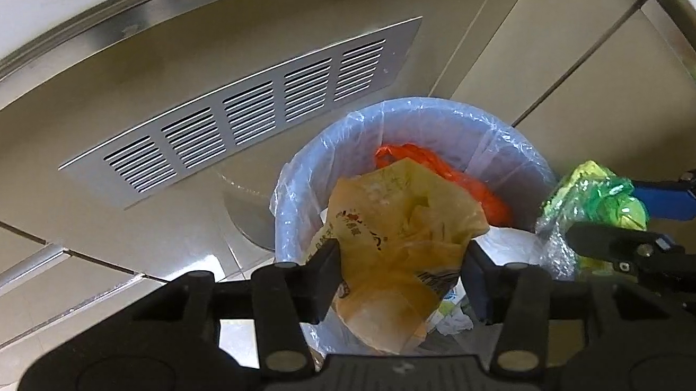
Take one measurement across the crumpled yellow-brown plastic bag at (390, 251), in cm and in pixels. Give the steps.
Physical span ≈ 5.6 cm
Endpoints: (326, 215), (451, 287)
Span in the image = sqrt((451 - 326)^2 + (287 - 215)^2) = 144 px
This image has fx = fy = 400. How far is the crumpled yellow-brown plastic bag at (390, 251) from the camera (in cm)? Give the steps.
Distance from the camera = focal length * physical span / span in the image = 400 * 5.6 / 144 = 15.6 cm
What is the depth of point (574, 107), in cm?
29.3
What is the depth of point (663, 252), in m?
0.127
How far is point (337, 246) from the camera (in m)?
0.136
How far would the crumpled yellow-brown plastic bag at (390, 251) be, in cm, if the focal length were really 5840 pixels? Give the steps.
Distance from the camera = focal length * physical span / span in the image = 5840 * 5.6 / 144 = 227.1 cm
